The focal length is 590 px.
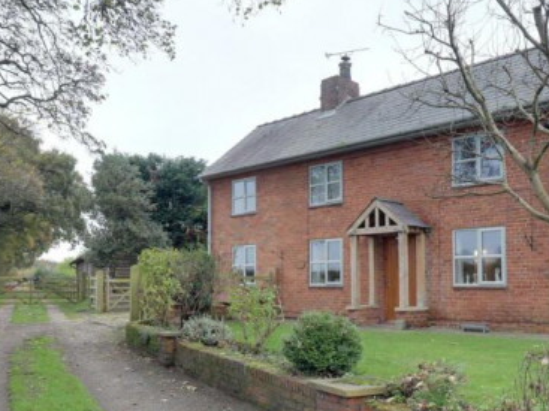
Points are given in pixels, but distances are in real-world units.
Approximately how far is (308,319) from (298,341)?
292 mm

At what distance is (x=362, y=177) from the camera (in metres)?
18.5

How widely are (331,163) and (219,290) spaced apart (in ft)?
25.3

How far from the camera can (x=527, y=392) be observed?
4.32 m

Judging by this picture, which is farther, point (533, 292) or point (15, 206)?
point (15, 206)

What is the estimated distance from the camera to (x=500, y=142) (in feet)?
31.1

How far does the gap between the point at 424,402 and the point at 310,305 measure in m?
14.9

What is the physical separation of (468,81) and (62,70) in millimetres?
10210

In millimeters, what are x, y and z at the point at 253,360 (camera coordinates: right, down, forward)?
(-280, 2137, 7929)

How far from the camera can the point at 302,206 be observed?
20442mm

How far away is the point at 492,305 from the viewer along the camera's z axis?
570 inches

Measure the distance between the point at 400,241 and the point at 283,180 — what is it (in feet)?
21.2

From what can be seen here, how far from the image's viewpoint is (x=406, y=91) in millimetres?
19045

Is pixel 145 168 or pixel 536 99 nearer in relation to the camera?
pixel 536 99

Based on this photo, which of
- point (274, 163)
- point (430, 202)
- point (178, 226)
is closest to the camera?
point (430, 202)

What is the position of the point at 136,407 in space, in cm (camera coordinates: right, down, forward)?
(-184, 273, 790)

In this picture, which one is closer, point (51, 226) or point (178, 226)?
point (178, 226)

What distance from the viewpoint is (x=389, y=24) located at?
9224 mm

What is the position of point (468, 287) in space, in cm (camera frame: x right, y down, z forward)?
(521, 219, 1509)

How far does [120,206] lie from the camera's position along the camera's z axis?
34.7 metres

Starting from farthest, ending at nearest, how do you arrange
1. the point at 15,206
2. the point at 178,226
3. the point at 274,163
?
the point at 15,206, the point at 178,226, the point at 274,163

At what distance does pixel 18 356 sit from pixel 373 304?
952 cm

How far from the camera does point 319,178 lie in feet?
65.7
